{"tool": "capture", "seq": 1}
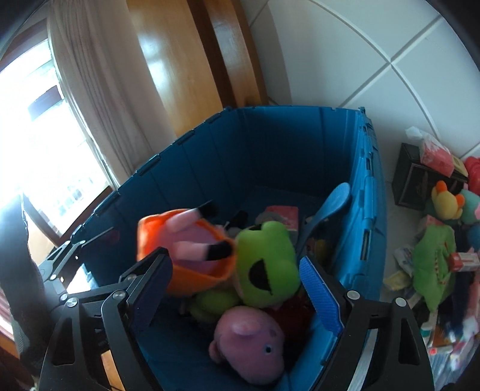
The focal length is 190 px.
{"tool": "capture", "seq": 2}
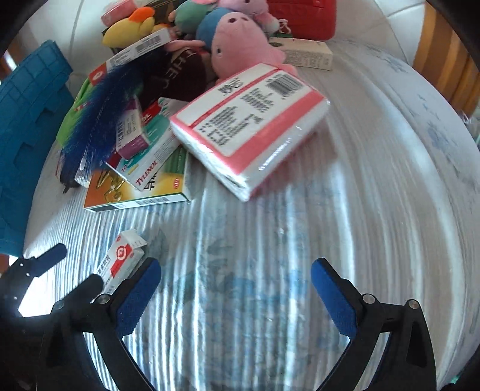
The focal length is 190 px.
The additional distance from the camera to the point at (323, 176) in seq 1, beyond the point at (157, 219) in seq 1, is 11.8 inches.
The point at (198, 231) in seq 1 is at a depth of 8.3 inches.
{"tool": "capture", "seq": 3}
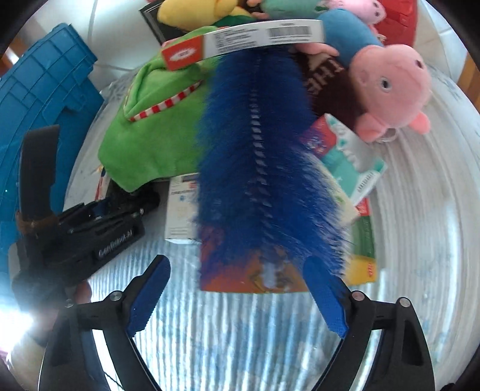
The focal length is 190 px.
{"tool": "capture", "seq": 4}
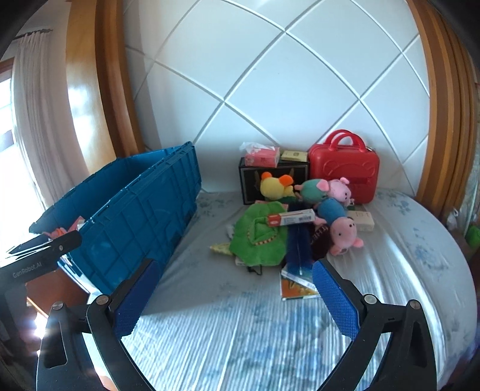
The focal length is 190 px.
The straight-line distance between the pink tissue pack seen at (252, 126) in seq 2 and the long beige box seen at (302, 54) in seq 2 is 9.2 inches.
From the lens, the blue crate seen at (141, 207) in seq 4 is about 14.8 inches away.
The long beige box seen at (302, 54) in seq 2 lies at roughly 8.4 inches from the camera.
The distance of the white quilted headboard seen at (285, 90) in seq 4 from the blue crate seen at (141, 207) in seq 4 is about 26.3 inches.
